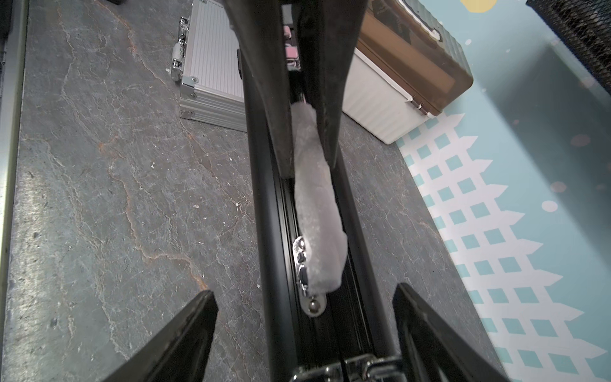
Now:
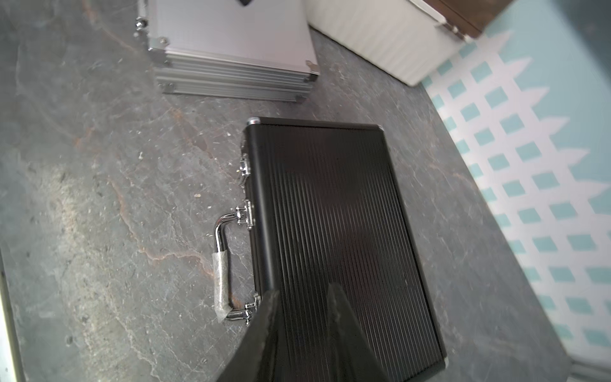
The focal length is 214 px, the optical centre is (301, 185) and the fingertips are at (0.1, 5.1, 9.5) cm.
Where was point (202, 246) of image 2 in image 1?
[193, 252]
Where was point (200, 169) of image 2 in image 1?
[202, 184]
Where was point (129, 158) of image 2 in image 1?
[143, 166]
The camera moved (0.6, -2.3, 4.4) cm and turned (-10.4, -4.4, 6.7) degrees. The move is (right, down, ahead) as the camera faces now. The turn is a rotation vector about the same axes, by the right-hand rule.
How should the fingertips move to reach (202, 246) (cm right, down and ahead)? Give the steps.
Same point in image 1: (193, 252)
Lens distortion: small
Corrected for the turn = (193, 252) rotated by (10.4, 4.4, -6.7) degrees = (223, 220)
Parallax in y = 220 − 246 = -26 px
Pixels from centre = 220 − 185 = 35 px
Depth = (focal length × move down − pixels from centre × move ahead) / parallax = (214 × (-2.3) − 35 × 4.4) / (-26) = (-492.2 − 154) / (-26) = -646.2 / (-26) = 24.9 cm
Right of the camera ≈ -11.4 cm
Down from the camera ≈ 6.6 cm
Offset = (right, down, depth) − fingertips = (-11.4, 6.6, 24.9) − (0.1, 5.1, 9.5) = (-11.5, 1.5, 15.4) cm
Between the fingers? no
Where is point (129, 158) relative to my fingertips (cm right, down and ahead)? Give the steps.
Same point in image 1: (143, 166)
Lens distortion: small
Corrected for the turn = (143, 166) rotated by (10.4, 4.4, -6.7) degrees = (160, 145)
Parallax in x = 160 − 129 = 31 px
Pixels from centre = 160 − 301 = -141 px
Depth = (focal length × move right − pixels from centre × move ahead) / parallax = (214 × 0.6 − (-141) × 4.4) / 31 = (128.4 − (-620.4)) / 31 = 748.8 / 31 = 24.2 cm
Right of the camera ≈ -19.4 cm
Down from the camera ≈ -2.8 cm
Offset = (right, down, depth) − fingertips = (-19.4, -2.8, 24.2) − (0.1, 5.1, 9.5) = (-19.5, -7.9, 14.7) cm
Between the fingers? no
